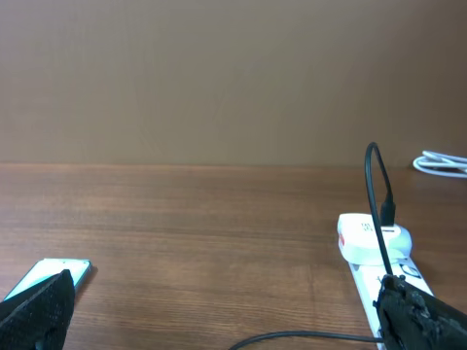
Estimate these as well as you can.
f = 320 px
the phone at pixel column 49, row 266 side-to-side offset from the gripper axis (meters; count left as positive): 0.211
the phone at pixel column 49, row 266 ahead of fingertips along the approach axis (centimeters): 21.8
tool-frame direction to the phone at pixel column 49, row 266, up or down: down
